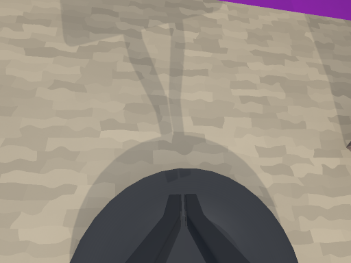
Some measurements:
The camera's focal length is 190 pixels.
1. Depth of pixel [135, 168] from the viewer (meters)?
About 0.157 meters.
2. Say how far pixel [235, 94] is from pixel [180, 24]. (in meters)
Estimated: 0.107 meters.
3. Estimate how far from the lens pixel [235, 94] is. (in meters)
0.200 meters from the camera.
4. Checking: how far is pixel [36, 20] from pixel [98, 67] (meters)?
Close to 0.084 meters.
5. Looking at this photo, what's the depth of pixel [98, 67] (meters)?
0.187 meters.
